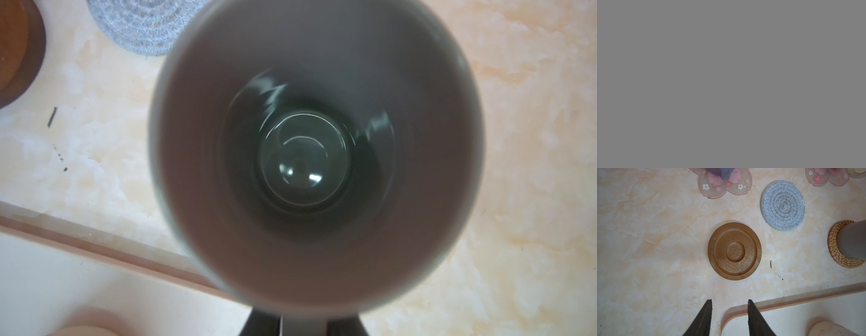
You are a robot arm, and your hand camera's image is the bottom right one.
Hey, is the hand aimed at the brown disc coaster at (734, 250) to within about 3 centimeters? Yes or no? Answer: yes
the rattan coaster at (833, 254) less than 40 centimeters from the end effector fingertips
Yes or no? Answer: yes
